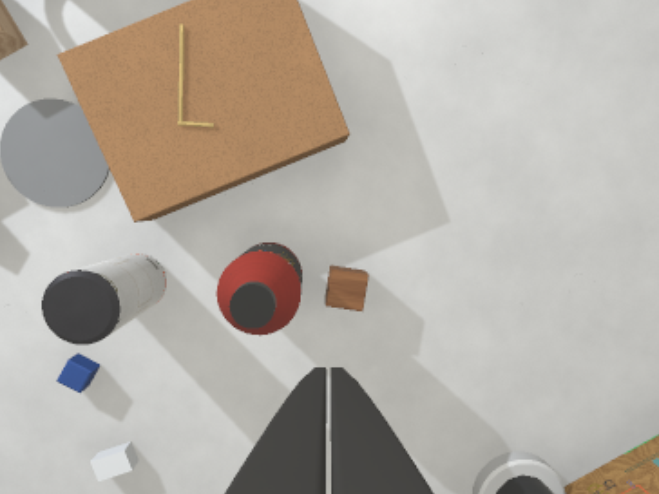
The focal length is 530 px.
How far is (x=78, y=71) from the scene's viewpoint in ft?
1.416

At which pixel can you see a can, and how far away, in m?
(102, 297), 0.370 m

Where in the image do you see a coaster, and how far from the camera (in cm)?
(53,154), 48.7 cm

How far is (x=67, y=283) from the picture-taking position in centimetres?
36.8

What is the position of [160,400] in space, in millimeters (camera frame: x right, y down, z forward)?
(-164, 149, 513)

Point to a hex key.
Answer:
[180, 116]

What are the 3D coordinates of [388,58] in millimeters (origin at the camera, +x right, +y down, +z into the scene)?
(54, -171, 496)

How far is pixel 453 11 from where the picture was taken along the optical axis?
19.48 inches

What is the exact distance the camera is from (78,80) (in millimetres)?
432

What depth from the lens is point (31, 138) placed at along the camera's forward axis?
48.5 cm

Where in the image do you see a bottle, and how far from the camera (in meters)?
(256, 295), 0.352 meters

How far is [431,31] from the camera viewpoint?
1.626 feet

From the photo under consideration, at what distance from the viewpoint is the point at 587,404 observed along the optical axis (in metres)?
0.531

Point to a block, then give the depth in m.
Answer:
(346, 288), 0.477 m

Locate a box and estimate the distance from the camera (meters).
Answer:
[225,85], 0.437 meters

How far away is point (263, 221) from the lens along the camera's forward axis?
50.3 cm

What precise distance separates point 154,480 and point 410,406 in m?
0.262
